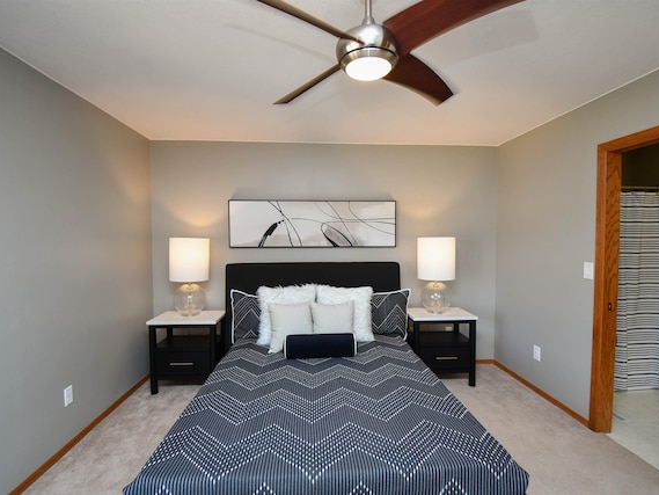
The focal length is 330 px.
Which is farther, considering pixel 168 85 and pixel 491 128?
pixel 491 128

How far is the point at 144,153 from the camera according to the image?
10.8 ft

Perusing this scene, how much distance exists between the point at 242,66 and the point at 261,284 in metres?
1.97

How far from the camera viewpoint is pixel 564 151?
2.70 m

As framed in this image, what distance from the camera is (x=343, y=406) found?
5.79ft

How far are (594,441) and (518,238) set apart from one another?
1745 millimetres

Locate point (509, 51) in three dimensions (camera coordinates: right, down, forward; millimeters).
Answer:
(969, -1054, 1794)

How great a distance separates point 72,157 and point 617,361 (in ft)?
15.5

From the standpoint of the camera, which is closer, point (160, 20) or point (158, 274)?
point (160, 20)

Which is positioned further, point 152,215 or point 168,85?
point 152,215

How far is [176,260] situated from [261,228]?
0.85m

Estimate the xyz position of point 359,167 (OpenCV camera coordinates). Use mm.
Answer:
(320, -842, 3520)

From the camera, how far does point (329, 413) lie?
170 centimetres

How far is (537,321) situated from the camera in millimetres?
3004

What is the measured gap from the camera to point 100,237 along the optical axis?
2.61 meters

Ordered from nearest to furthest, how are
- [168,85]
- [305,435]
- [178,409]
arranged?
[305,435] < [168,85] < [178,409]

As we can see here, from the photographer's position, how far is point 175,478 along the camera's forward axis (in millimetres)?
1279

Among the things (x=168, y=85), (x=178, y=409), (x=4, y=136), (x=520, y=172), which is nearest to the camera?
(x=4, y=136)

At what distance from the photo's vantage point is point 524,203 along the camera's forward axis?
3202mm

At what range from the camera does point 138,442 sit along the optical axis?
2320 millimetres

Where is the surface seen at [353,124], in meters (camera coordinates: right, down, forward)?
(0.21, -1.07, 2.92)

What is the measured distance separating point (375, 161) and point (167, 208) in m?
2.21

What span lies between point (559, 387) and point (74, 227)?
3.92m
